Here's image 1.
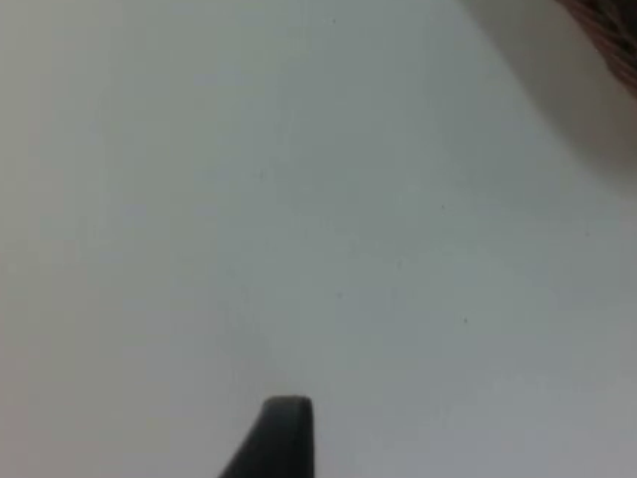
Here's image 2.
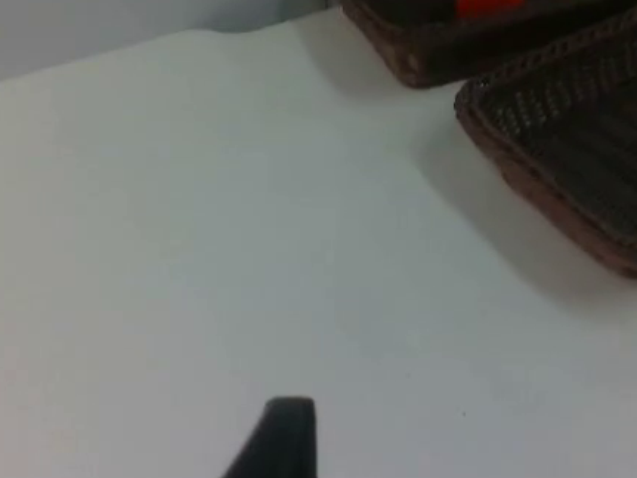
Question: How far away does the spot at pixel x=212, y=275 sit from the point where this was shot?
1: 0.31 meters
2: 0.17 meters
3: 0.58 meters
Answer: 3

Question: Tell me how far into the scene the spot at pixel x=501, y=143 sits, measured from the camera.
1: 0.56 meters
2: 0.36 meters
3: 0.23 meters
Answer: 1

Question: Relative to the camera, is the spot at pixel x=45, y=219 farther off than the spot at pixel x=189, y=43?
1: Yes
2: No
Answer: 2

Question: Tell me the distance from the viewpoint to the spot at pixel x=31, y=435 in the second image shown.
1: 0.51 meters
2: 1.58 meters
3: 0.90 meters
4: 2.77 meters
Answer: 1

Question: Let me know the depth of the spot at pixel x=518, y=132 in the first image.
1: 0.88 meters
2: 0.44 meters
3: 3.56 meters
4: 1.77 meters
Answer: 2

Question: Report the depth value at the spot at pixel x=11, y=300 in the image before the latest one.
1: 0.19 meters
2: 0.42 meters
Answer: 2

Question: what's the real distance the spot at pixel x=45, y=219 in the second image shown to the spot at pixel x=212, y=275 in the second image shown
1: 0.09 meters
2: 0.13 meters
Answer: 2

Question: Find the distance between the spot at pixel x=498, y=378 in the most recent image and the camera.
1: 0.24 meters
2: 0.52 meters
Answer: 2

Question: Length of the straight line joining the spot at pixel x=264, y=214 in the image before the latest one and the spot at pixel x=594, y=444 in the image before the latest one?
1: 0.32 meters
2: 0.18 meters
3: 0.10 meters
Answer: 2

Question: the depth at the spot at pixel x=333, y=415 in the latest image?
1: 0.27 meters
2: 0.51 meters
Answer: 2

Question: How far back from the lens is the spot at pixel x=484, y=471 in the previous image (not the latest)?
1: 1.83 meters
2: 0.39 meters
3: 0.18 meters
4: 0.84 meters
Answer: 2

